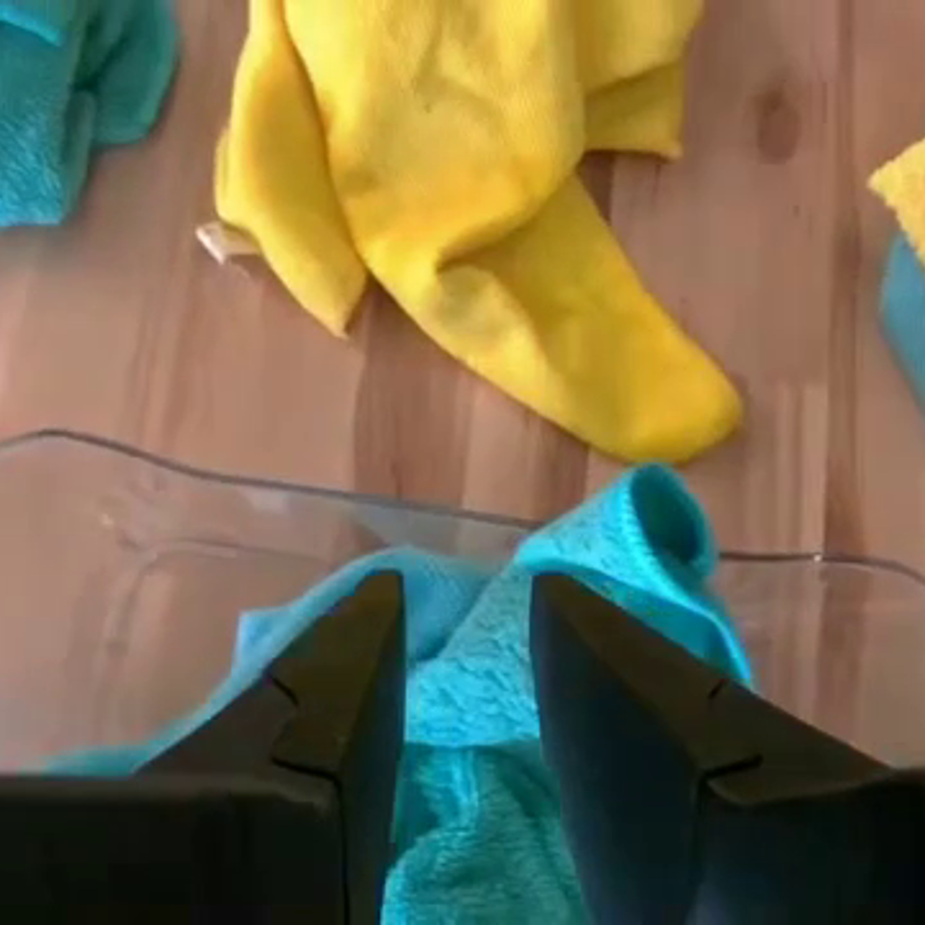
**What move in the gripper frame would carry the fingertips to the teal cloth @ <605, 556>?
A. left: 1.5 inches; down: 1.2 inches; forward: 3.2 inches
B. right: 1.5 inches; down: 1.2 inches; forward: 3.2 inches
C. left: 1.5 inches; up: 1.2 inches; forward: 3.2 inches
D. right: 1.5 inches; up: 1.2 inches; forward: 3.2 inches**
B.

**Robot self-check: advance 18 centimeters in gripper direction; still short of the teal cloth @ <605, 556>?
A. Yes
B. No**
B.

